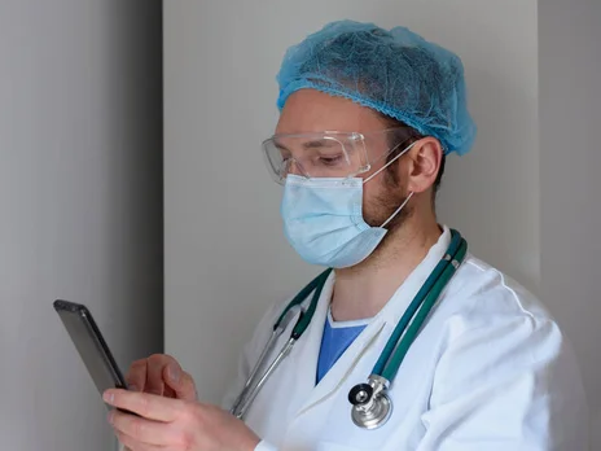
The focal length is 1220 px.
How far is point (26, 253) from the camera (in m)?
1.30
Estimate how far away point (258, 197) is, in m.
1.68
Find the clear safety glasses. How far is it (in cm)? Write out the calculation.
Location: (328, 153)
Endpoints: (266, 160), (407, 140)
Size in the image = √((407 − 266)² + (160 − 140)²) = 142 px
True size ≈ 17.2 cm
Distance from the camera = focal length × true size / size in the image = 1220 × 17.2 / 142 = 147.8 cm
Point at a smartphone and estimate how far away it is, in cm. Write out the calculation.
Location: (90, 345)
Endpoints: (64, 300), (114, 386)
Size in the image = √((114 − 64)² + (386 − 300)²) = 99 px
True size ≈ 10.1 cm
Distance from the camera = focal length × true size / size in the image = 1220 × 10.1 / 99 = 124.5 cm
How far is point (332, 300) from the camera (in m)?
1.57
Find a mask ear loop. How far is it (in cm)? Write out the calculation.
Location: (381, 170)
Endpoints: (384, 227), (412, 141)
Size in the image = √((412 − 384)² + (227 − 141)²) = 90 px
True size ≈ 10.9 cm
Distance from the camera = focal length × true size / size in the image = 1220 × 10.9 / 90 = 147.8 cm
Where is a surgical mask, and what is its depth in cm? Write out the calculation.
Location: (330, 219)
Endpoints: (281, 210), (386, 230)
Size in the image = √((386 − 281)² + (230 − 210)²) = 107 px
True size ≈ 12.8 cm
Distance from the camera = focal length × true size / size in the image = 1220 × 12.8 / 107 = 145.9 cm
